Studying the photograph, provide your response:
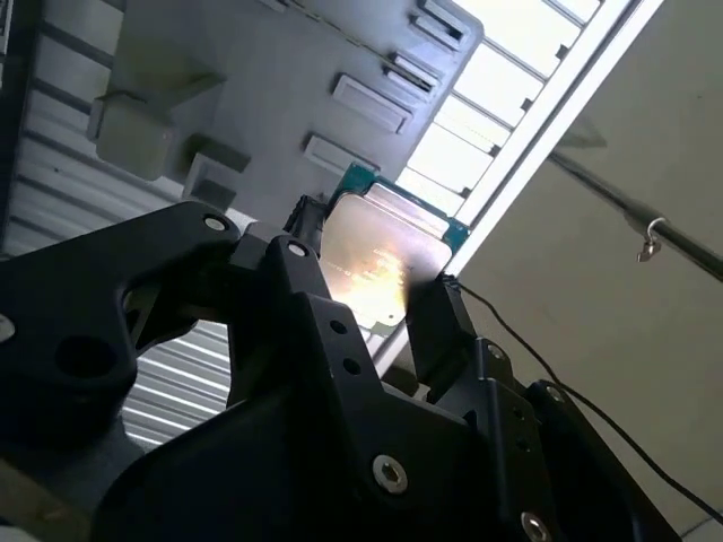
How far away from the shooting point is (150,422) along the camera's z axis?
496mm

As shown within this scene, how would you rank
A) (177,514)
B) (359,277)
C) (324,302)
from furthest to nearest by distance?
(359,277) → (324,302) → (177,514)

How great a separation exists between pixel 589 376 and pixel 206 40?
1.665 metres

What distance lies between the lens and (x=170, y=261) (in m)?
0.087

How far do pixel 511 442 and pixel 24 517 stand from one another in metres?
0.074

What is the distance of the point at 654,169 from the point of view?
119.4 cm

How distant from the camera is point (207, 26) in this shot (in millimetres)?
297

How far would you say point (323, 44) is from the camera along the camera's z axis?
30.4 cm

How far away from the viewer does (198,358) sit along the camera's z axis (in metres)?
0.451

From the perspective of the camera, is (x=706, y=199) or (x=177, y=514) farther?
(x=706, y=199)

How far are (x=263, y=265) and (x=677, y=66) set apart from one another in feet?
4.367

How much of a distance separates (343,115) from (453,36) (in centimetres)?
9.1

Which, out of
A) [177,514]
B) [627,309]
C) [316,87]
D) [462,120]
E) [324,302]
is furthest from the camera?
[627,309]

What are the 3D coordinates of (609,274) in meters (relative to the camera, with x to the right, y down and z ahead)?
(0.764, 0.015, 1.363)

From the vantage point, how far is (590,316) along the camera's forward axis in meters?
1.445

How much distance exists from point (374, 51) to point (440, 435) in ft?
0.952

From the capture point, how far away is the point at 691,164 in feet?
3.902

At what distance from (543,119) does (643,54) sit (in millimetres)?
969

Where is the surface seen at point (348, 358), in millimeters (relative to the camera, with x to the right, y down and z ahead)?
(-2, 16, 79)

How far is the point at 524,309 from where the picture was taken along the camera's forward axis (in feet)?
4.695

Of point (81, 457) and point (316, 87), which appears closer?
point (81, 457)

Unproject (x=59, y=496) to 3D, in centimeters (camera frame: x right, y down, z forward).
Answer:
(-3.7, 2.7, 5.4)

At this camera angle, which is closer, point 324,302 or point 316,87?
point 324,302
